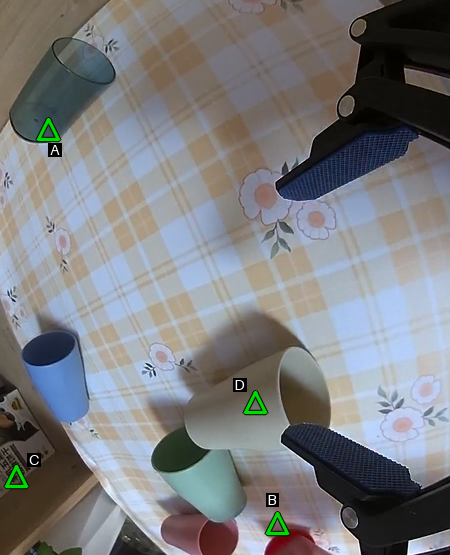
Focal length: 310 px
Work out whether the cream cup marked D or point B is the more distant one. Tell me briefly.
Point B is further away.
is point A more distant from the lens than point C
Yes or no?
no
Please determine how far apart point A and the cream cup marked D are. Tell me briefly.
approx 29 cm
